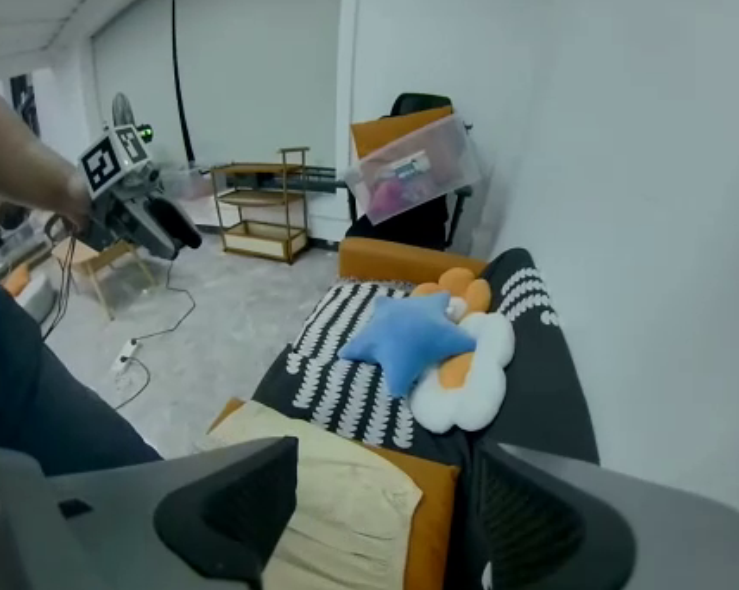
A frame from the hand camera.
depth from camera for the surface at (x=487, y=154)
137.6 cm
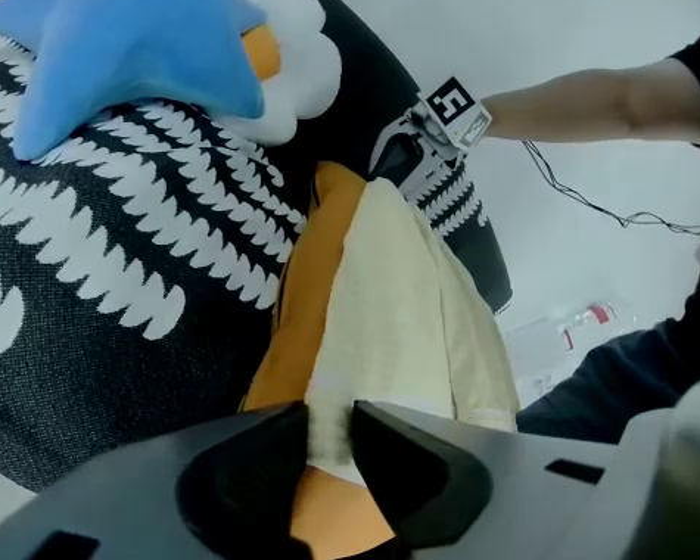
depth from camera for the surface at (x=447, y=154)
30.1 cm
